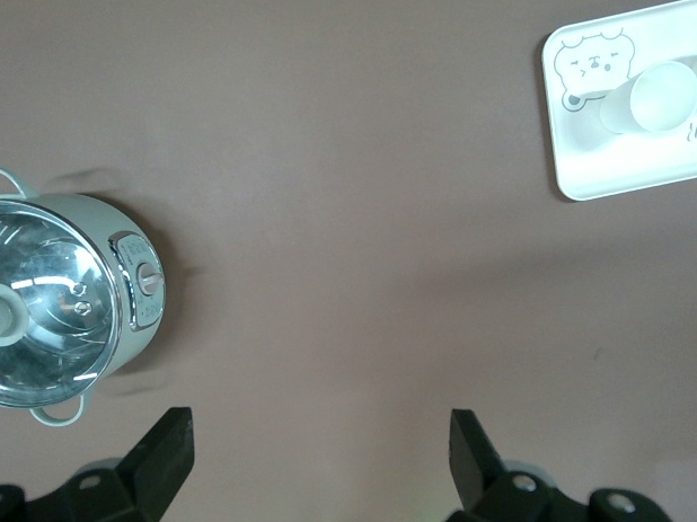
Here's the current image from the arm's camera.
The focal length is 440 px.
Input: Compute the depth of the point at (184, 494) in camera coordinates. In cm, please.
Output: 66.6
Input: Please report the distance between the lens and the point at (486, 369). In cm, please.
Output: 62.8
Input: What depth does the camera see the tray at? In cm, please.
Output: 58.3
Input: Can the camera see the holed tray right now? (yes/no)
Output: No.
